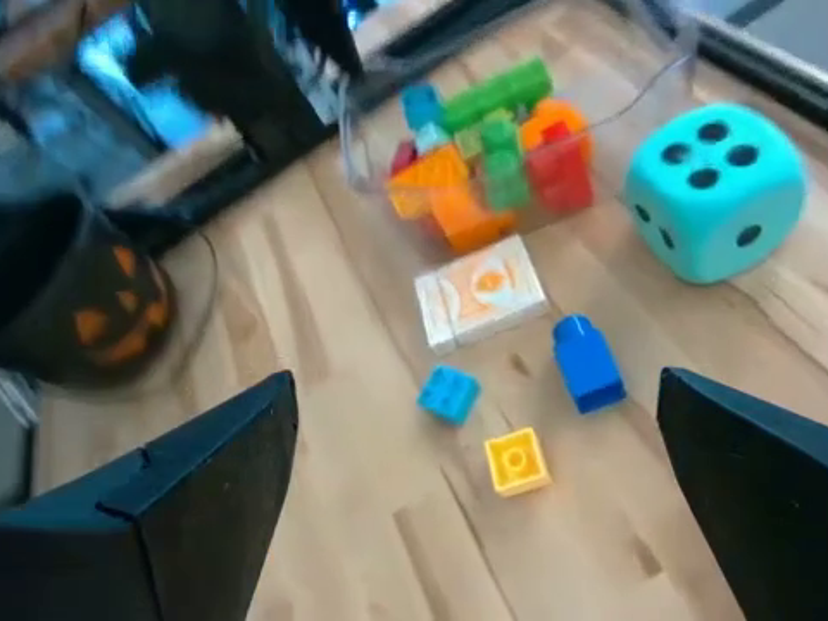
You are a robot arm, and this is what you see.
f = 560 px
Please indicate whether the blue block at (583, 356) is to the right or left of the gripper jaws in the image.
Right.
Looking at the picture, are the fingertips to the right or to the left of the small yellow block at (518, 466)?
Left.
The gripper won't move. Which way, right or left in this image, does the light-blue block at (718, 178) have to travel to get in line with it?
Left.
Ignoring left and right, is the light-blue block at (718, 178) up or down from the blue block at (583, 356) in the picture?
Up.
